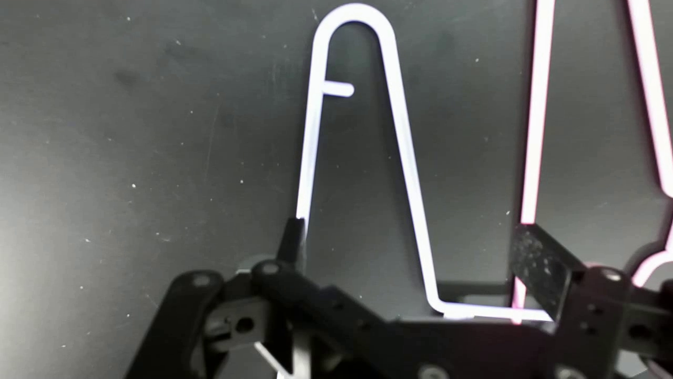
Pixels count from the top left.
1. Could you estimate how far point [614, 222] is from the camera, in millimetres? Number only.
251
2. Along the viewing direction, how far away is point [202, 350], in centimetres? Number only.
8.7
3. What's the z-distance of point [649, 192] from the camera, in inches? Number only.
9.6
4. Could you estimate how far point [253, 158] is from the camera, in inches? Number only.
8.1
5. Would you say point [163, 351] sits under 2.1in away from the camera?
nope
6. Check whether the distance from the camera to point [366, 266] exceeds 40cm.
nope
